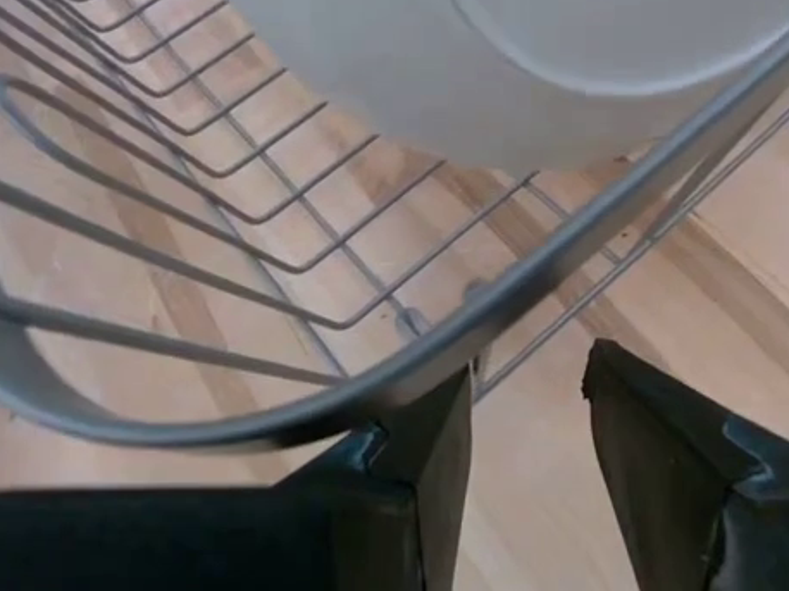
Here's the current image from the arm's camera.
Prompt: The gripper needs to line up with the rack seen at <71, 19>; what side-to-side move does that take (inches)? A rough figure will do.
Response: left 8 in

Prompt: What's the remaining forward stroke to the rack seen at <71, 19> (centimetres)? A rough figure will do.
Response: 19 cm

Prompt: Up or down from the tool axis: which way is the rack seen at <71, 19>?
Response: up

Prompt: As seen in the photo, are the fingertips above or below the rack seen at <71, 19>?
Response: below

